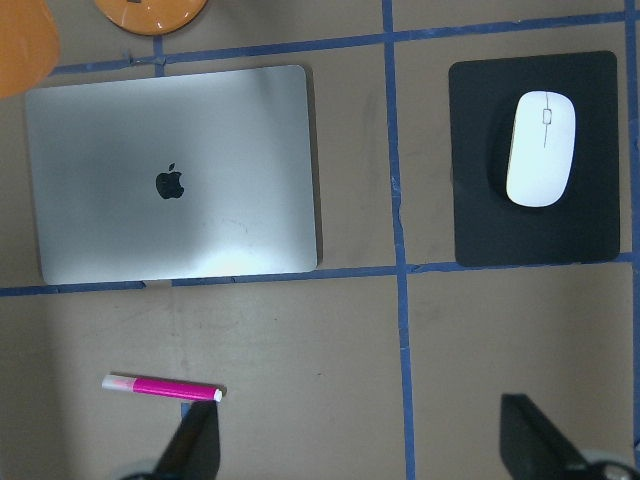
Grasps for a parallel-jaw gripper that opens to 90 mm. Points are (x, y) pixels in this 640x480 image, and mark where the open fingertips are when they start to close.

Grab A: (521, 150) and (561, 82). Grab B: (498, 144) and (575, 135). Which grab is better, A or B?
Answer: B

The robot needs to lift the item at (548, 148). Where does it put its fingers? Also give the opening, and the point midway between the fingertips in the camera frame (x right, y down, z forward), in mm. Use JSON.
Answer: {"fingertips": [[495, 147], [576, 154]], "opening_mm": 80, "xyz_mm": [214, -89, 466]}

